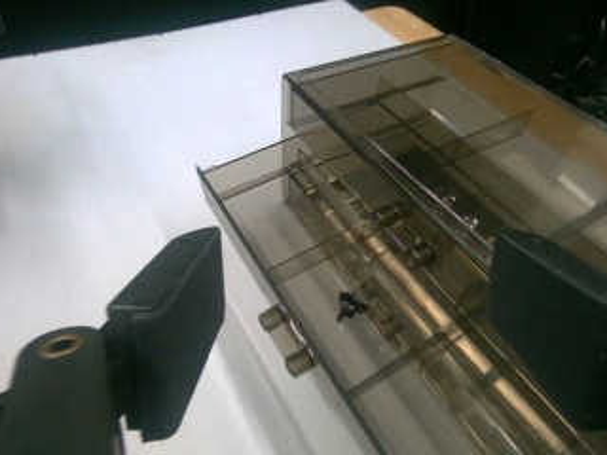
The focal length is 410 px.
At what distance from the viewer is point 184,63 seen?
1.433ft

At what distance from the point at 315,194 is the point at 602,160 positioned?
0.525 feet

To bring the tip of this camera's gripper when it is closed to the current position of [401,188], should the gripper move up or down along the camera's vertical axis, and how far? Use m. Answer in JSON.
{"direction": "up", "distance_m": 0.026}

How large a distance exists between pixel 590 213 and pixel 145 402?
23.1cm

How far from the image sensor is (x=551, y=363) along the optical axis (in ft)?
0.254

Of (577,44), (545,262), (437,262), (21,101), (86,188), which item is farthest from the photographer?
(577,44)

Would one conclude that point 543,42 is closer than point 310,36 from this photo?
No

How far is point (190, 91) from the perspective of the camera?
403 millimetres

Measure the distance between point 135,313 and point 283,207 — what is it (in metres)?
0.246

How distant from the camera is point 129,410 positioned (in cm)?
6.9

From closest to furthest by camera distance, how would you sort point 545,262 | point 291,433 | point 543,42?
point 545,262 → point 291,433 → point 543,42

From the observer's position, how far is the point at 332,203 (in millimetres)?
245

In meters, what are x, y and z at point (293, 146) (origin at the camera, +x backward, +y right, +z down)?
(-0.259, -0.006, -0.051)

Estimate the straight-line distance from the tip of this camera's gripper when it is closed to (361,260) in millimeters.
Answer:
122

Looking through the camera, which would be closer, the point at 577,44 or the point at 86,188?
the point at 86,188

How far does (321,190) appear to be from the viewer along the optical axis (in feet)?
0.828

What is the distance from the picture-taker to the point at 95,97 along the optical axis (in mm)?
389

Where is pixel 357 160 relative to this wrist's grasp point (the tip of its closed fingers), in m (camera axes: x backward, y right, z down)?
(-0.092, 0.016, -0.042)

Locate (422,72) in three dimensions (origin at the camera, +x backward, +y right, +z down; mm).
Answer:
(-281, 81, -106)

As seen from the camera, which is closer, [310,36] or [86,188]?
[86,188]

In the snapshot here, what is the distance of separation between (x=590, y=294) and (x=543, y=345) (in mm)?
17

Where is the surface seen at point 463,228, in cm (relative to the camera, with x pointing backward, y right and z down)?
(-16.8, 6.6, 0.0)

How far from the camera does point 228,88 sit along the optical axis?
0.411 meters

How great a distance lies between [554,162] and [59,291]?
310 mm

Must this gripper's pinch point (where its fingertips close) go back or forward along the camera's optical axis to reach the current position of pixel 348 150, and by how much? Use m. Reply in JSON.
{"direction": "forward", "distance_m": 0.096}

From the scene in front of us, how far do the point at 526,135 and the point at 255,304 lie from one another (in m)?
0.197

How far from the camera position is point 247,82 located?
1.377 ft
